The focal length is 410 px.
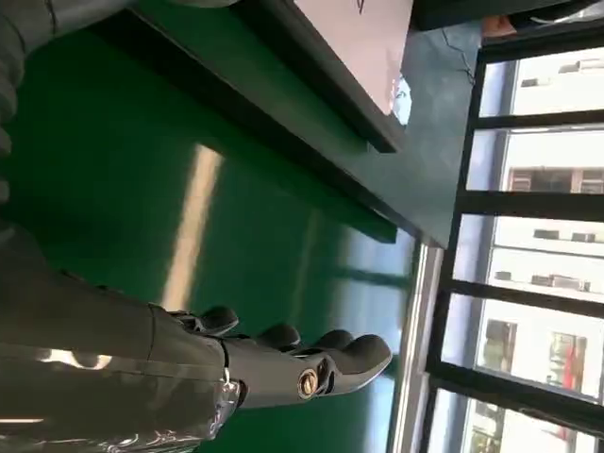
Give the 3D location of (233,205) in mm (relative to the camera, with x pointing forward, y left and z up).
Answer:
(393, 67, 20)

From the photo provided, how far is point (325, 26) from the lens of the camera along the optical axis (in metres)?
0.336

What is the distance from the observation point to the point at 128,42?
27.1 centimetres

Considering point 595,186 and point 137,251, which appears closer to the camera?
point 137,251

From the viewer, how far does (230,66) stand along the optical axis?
0.301 m

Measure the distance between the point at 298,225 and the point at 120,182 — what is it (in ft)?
0.760

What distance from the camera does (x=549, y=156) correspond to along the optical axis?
259.0cm

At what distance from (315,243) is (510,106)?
2.786 m

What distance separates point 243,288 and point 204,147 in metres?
0.148

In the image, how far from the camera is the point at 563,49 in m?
2.671

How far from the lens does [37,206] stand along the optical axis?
24.9 centimetres

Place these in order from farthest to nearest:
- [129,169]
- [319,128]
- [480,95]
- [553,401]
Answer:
[480,95] → [553,401] → [319,128] → [129,169]

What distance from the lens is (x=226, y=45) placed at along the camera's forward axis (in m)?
0.296

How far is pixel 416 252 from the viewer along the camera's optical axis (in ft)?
2.655

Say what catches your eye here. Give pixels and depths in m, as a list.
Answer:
- belt (127, 178): 0.299 m

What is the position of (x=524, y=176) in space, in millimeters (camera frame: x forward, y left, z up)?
(2626, -1393, 318)

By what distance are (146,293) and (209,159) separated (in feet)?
0.421
